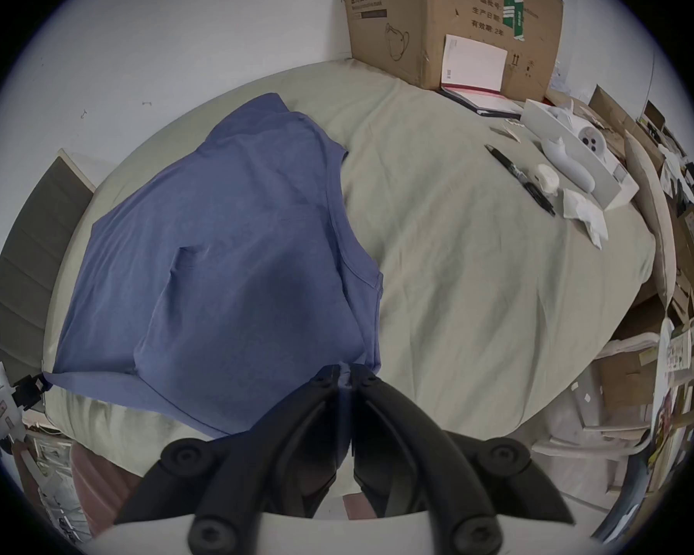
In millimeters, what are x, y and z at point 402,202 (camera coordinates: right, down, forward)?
(57, -77, 212)

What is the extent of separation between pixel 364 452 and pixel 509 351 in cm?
14.0

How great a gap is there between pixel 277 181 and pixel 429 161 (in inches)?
7.54

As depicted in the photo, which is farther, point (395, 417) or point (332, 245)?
point (332, 245)

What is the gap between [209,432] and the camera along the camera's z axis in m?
0.131

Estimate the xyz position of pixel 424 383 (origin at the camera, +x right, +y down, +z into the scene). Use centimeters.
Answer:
(5.5, 7.6, 13.9)

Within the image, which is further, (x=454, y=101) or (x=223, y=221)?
(x=454, y=101)

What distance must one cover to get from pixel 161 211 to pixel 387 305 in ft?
1.231

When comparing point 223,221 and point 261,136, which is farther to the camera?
point 261,136

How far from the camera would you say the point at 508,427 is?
0.368 feet

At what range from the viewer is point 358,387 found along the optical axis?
8.3 cm

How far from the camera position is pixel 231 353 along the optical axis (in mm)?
152

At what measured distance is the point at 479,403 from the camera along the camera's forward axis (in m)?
0.126

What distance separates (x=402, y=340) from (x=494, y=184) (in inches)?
8.77

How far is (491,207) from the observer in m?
0.201

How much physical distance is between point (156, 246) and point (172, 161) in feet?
0.957

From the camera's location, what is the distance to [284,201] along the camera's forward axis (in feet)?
0.729

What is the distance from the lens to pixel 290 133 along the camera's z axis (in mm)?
303

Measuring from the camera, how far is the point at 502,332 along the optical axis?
146 millimetres

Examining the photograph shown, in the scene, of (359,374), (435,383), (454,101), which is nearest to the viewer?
(359,374)

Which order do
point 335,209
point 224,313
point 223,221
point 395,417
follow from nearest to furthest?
point 395,417
point 224,313
point 335,209
point 223,221

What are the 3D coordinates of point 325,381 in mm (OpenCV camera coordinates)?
(-9, 45, 87)

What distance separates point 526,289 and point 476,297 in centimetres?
5.8
